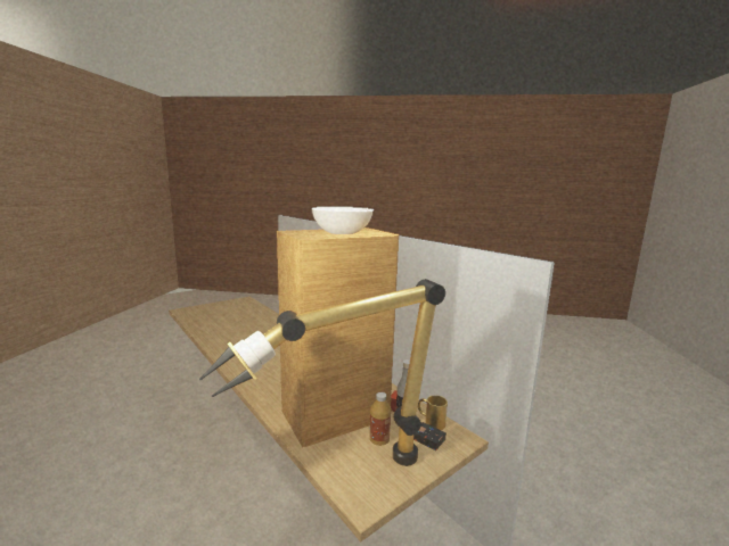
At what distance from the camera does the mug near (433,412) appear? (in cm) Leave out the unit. 123.4
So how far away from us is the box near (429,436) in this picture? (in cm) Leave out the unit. 117.4
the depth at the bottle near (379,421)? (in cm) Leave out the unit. 114.6
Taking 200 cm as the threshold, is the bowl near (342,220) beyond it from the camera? No
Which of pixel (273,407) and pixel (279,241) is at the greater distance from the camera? pixel (273,407)
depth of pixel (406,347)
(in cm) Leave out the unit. 180.2
